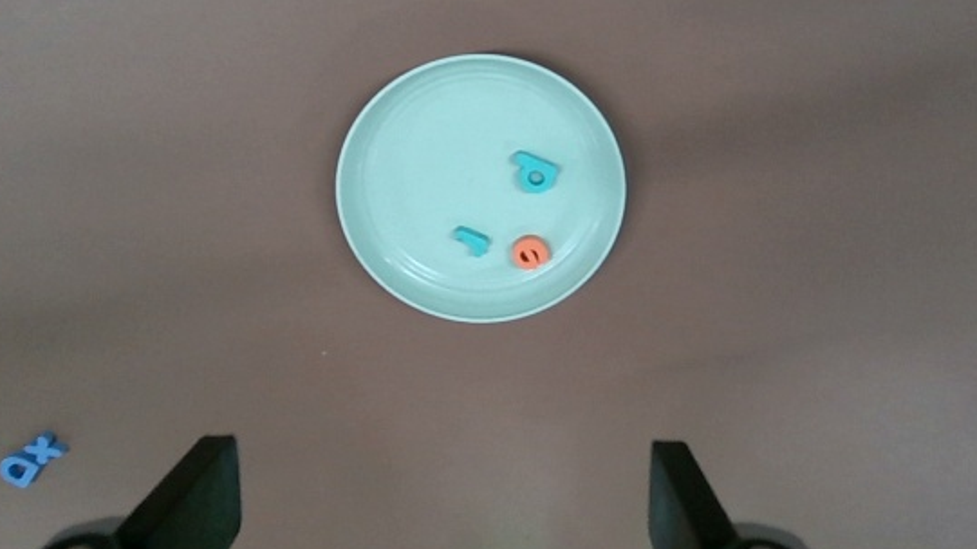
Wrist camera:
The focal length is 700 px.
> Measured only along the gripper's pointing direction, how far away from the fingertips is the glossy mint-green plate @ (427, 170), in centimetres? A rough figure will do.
34 centimetres forward.
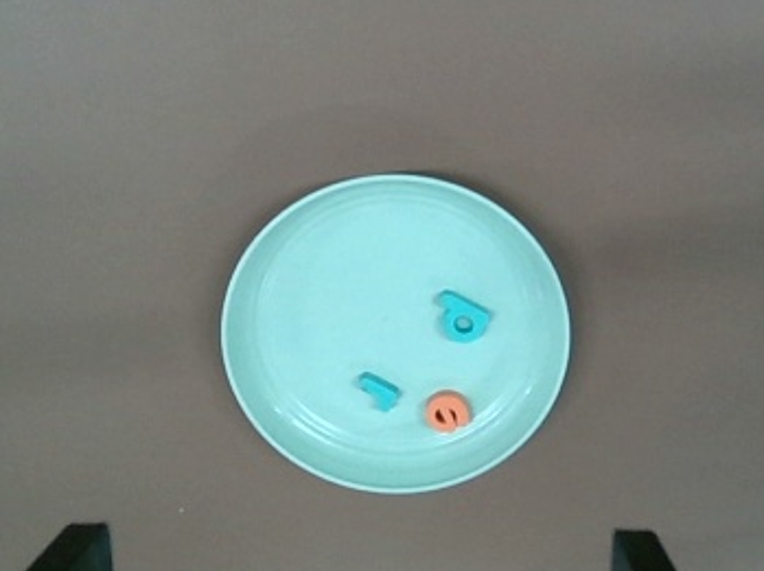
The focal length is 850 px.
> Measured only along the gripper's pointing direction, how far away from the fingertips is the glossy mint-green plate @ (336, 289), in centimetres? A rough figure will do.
33 centimetres forward.
